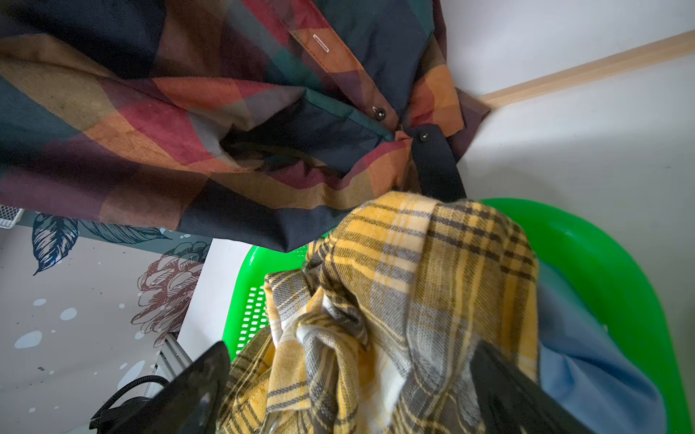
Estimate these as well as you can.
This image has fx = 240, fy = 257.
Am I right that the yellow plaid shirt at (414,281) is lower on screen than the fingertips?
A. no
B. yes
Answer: A
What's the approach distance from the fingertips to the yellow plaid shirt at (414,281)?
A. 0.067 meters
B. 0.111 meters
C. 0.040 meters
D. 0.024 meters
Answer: C
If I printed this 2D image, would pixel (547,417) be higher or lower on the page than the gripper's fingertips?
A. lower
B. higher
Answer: A
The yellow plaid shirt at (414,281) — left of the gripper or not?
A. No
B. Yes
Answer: A
